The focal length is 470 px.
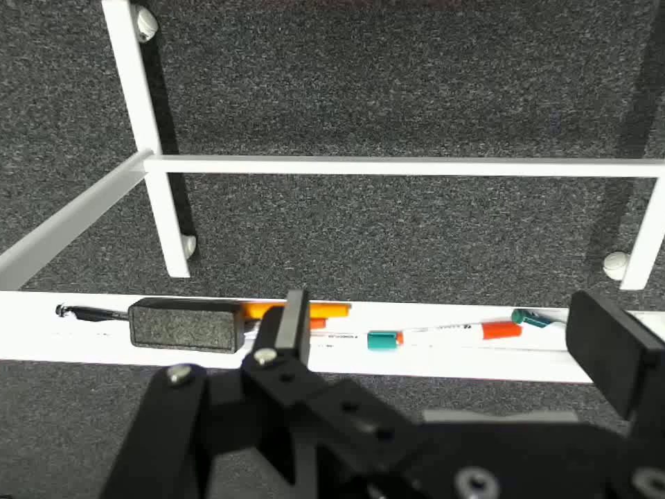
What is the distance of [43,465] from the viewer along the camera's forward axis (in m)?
2.109

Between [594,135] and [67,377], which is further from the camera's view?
[67,377]

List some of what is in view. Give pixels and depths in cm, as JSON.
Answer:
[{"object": "green-tipped marker", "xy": [533, 319], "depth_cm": 51.0}, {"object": "black pen", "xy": [91, 314], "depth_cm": 56.5}]

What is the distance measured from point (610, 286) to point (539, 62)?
28.16 inches

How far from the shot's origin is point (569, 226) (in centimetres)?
131.1

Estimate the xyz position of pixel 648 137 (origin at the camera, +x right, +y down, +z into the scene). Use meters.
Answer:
(0.792, -0.280, 1.169)

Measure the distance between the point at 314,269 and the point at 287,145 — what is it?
398 mm

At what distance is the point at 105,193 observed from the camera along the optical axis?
98.9 cm

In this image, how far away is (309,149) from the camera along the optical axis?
1.257 meters

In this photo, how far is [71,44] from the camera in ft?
3.854

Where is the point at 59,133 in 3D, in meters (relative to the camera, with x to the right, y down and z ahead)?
(-0.735, -0.314, 1.299)

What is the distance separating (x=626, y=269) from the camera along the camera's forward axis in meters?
1.268

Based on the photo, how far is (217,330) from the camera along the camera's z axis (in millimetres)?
516

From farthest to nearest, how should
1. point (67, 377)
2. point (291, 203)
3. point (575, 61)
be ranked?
point (67, 377) → point (291, 203) → point (575, 61)

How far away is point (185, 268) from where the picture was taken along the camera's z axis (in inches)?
54.54

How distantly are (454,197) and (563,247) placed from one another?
0.359 metres

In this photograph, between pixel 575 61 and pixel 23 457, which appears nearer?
pixel 575 61

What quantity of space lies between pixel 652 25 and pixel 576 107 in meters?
0.219
